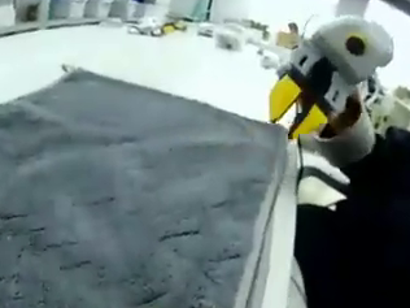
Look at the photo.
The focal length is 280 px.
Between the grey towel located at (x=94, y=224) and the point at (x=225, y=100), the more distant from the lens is the point at (x=225, y=100).
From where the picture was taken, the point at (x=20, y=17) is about 2300 mm away.
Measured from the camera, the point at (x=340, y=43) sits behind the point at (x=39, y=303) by 151 mm.
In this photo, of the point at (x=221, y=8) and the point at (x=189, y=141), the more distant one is the point at (x=221, y=8).
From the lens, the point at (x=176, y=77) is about 578 mm away.
